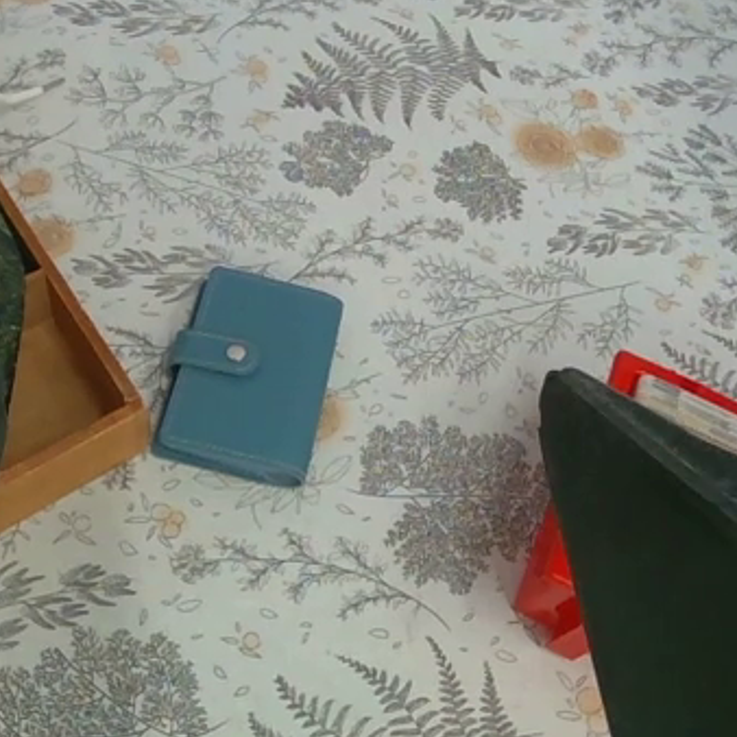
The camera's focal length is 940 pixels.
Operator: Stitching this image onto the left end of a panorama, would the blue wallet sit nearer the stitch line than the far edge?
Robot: no
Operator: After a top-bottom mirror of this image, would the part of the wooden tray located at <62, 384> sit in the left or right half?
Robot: left
